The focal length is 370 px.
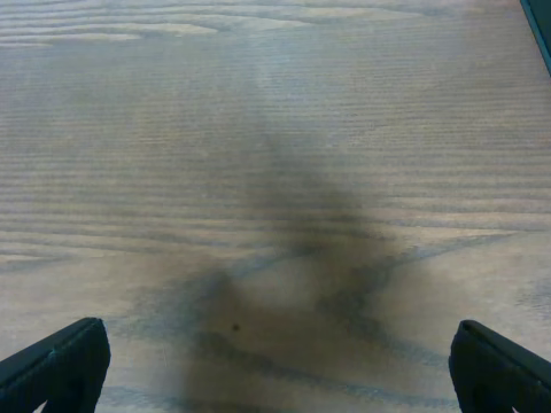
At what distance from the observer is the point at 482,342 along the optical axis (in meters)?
0.081

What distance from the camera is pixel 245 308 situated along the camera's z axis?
0.196m

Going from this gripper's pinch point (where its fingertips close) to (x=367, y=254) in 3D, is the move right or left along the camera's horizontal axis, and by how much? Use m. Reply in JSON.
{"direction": "right", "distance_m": 0.051}

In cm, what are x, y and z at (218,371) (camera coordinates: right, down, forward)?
(-2.8, 8.1, 18.3)

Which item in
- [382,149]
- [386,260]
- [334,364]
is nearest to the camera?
[334,364]

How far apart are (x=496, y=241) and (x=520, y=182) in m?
0.043

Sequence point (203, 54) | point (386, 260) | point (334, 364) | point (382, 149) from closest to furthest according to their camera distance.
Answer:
point (334, 364)
point (386, 260)
point (382, 149)
point (203, 54)

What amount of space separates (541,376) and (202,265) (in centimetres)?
16.8

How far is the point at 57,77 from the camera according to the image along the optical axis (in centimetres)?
28.0

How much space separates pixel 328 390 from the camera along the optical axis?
0.578 ft

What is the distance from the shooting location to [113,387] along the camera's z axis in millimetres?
183

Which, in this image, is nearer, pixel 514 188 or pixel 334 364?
pixel 334 364

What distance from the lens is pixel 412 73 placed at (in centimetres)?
26.0

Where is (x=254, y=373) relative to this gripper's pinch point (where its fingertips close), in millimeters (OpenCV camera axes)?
(-10, 48, 86)

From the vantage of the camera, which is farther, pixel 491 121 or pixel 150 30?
pixel 150 30

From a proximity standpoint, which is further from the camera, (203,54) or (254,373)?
(203,54)

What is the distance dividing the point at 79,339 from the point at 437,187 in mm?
200

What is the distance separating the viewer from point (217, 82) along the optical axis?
26.8 cm

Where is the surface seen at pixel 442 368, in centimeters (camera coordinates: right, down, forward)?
(8.0, 7.8, 17.7)

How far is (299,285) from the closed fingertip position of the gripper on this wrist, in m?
0.105

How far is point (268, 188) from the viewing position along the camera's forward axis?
0.743ft

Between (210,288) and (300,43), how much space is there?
0.192m

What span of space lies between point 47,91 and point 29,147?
5.0 centimetres

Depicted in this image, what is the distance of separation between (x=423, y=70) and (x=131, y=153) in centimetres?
20.8

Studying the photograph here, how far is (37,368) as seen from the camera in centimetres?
7.0

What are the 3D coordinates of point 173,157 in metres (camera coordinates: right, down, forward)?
(-0.065, -0.031, 0.241)

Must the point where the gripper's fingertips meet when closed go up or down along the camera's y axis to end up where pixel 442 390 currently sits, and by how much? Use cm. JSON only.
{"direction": "down", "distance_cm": 5.3}
